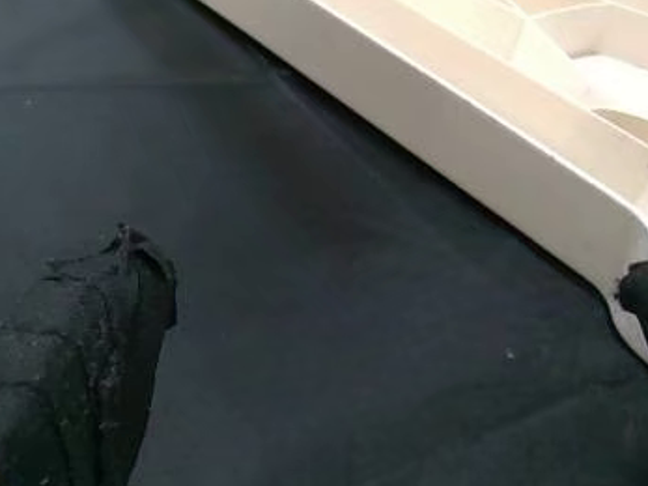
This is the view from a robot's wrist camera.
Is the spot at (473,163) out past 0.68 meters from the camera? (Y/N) N
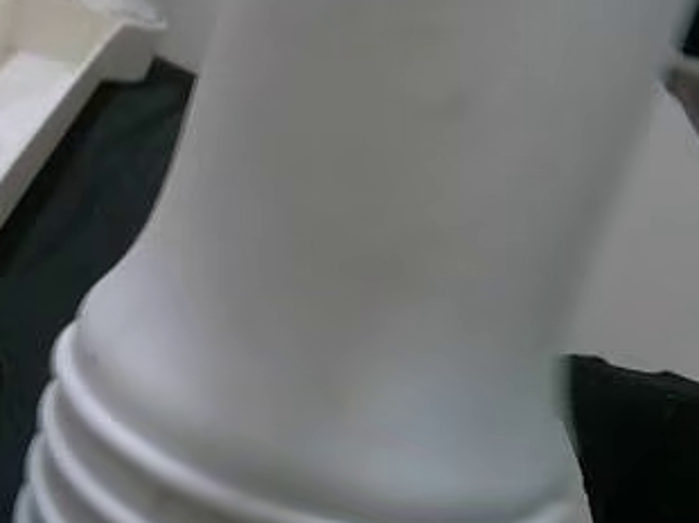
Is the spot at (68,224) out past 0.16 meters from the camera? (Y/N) Y
